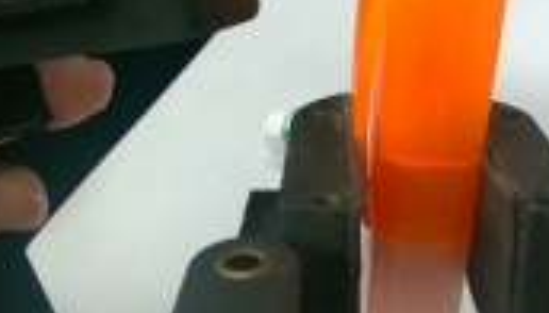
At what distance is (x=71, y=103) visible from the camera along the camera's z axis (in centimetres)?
15.3

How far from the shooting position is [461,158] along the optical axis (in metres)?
0.073

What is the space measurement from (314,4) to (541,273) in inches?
16.00

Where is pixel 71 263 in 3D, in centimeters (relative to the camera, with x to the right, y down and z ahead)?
(-12.7, 6.7, 46.2)

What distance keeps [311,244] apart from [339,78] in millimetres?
330

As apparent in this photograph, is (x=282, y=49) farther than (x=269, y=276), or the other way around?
(x=282, y=49)

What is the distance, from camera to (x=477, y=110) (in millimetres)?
71

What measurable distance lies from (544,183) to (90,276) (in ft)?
1.309

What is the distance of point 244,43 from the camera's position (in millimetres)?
489

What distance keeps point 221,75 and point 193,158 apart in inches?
2.77

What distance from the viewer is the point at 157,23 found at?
0.290ft

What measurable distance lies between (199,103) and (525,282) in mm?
418

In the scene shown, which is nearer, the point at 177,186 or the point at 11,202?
the point at 11,202

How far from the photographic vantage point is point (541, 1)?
1.056 feet

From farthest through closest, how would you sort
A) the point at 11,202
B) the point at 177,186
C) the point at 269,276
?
the point at 177,186, the point at 11,202, the point at 269,276

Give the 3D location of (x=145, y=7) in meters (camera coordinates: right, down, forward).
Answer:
(-0.016, -0.019, 0.088)

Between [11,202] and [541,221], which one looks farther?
[11,202]

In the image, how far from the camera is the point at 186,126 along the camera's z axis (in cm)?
47.1

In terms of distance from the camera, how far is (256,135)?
0.411m

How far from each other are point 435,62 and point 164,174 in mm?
393

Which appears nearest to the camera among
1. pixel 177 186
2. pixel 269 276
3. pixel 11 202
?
pixel 269 276

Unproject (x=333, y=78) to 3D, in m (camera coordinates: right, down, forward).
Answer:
(0.035, -0.045, 0.396)

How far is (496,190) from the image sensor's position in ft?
0.237
